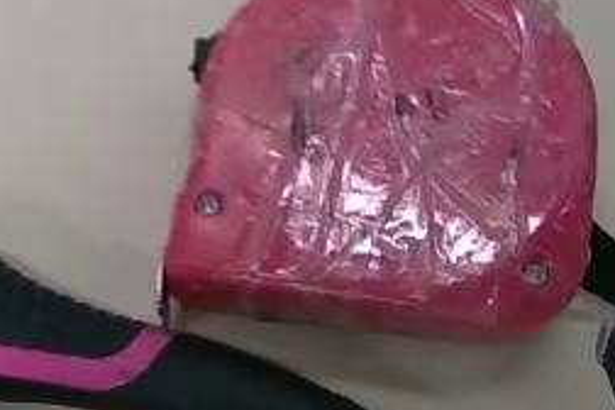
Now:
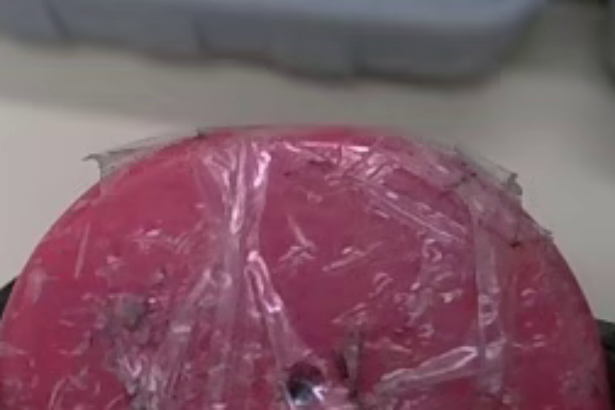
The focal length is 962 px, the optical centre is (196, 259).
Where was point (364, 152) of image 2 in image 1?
moved
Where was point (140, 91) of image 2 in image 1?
out of view
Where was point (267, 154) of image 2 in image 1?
moved
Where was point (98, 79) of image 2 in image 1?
out of view
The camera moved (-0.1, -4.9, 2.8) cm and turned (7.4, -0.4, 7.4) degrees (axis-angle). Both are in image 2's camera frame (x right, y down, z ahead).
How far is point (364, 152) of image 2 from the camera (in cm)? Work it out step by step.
In image 1: it moved, so can't triangulate
Estimated depth ≈ 9.4 cm
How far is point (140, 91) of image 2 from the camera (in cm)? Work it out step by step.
In image 1: out of view, so can't triangulate
Estimated depth ≈ 16.5 cm
